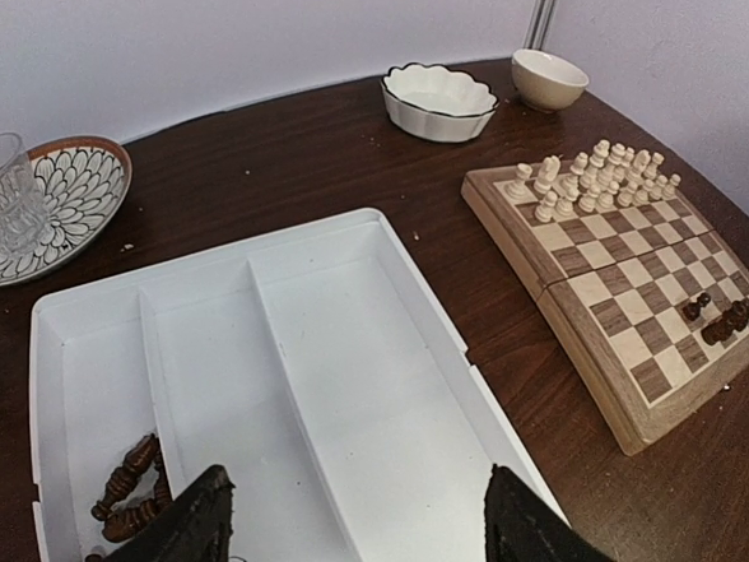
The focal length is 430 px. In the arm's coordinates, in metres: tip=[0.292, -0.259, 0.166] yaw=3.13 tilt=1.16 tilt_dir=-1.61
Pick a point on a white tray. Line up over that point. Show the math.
White tray: at (299, 354)
Going straight down, the gripper lands at: (339, 547)
Gap right in the image ≈ -0.030 m
Gap up in the image ≈ 0.124 m
Image right, in the arm's axes = (cos(yaw), sin(yaw)) = (cos(3.13), sin(3.13)) = (-1.000, 0.012)
Image up, in the arm's axes = (-sin(yaw), cos(yaw)) = (-0.012, -1.000)
Move = gap right × image right + gap up × image up = -0.030 × (-1.000, 0.012) + 0.124 × (-0.012, -1.000) = (0.029, -0.124) m
Goal = tip + move = (0.292, -0.259) + (0.029, -0.124) = (0.321, -0.383) m
Distance to move = √(0.029² + (-0.124)²) = 0.127 m
Lined up before the move (within 0.02 m)? 0.127 ≥ 0.02, so no
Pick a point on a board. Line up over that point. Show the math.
Board: at (612, 275)
Going straight down, the gripper lands at: (339, 547)
Gap right in the image ≈ 0.222 m
Gap up in the image ≈ 0.190 m
Image right, in the arm's axes = (cos(yaw), sin(yaw)) = (cos(3.13), sin(3.13)) = (-1.000, 0.012)
Image up, in the arm's axes = (-sin(yaw), cos(yaw)) = (-0.012, -1.000)
Move = gap right × image right + gap up × image up = 0.222 × (-1.000, 0.012) + 0.190 × (-0.012, -1.000) = (-0.224, -0.187) m
Goal = tip + move = (0.292, -0.259) + (-0.224, -0.187) = (0.068, -0.446) m
Distance to move = √((-0.224)² + (-0.187)²) = 0.292 m
Lined up before the move (within 0.02 m)? 0.292 ≥ 0.02, so no
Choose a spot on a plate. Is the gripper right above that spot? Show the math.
Plate: at (82, 172)
Going straight down, the gripper lands at: (339, 547)
Gap right in the image ≈ -0.285 m
Gap up in the image ≈ 0.304 m
Image right, in the arm's axes = (cos(yaw), sin(yaw)) = (cos(3.13), sin(3.13)) = (-1.000, 0.012)
Image up, in the arm's axes = (-sin(yaw), cos(yaw)) = (-0.012, -1.000)
Move = gap right × image right + gap up × image up = -0.285 × (-1.000, 0.012) + 0.304 × (-0.012, -1.000) = (0.281, -0.307) m
Goal = tip + move = (0.292, -0.259) + (0.281, -0.307) = (0.573, -0.566) m
Distance to move = √(0.281² + (-0.307)²) = 0.416 m
Lined up (within 0.02 m)? 0.416 ≥ 0.02, so no
